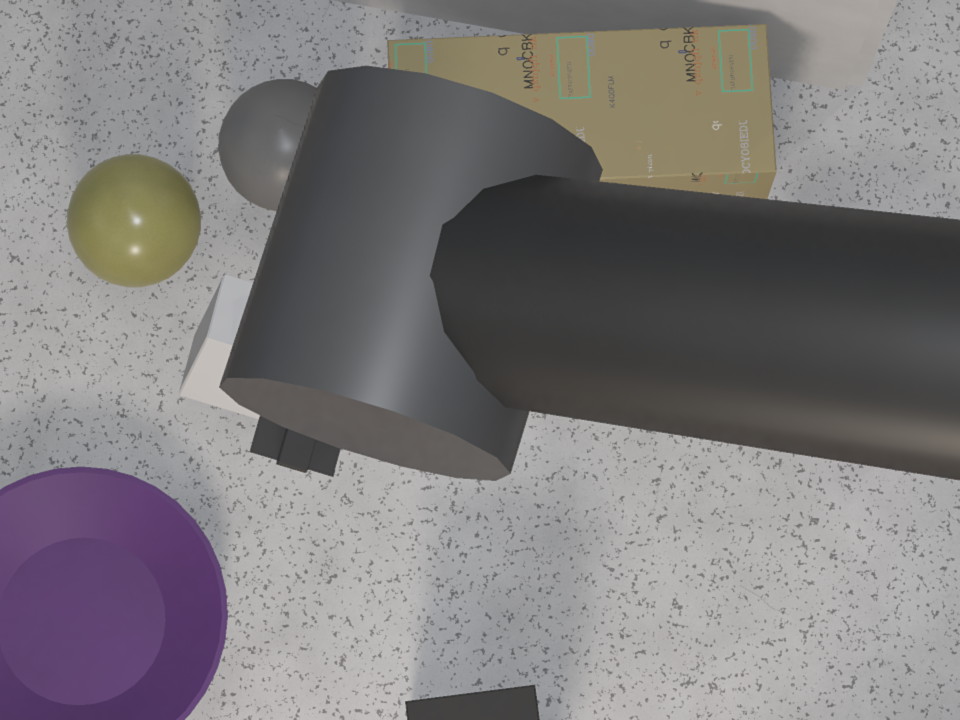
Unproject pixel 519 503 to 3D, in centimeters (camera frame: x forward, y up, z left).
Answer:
(140.0, -7.2, -2.0)

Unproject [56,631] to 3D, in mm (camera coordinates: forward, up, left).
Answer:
(1384, -134, 209)

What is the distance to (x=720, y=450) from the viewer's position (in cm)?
140.5

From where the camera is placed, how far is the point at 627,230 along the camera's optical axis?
36.71 inches

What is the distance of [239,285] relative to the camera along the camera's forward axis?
1.24 meters

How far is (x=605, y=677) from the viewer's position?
1.38m

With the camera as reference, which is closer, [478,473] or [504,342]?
[504,342]

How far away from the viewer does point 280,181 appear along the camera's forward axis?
138.0cm

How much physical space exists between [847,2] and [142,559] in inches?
17.29

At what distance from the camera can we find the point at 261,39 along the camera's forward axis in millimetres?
1454

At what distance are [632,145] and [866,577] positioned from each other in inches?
9.75

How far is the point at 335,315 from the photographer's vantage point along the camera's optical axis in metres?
0.96

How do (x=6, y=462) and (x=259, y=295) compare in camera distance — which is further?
(x=6, y=462)

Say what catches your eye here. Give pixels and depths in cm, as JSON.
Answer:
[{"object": "ball", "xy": [133, 220], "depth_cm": 136.5}]

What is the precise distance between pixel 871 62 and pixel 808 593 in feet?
0.88

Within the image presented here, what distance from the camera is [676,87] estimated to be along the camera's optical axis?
1.34 meters

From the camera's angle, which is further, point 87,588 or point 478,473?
point 87,588

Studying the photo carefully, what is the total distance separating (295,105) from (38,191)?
6.01 inches
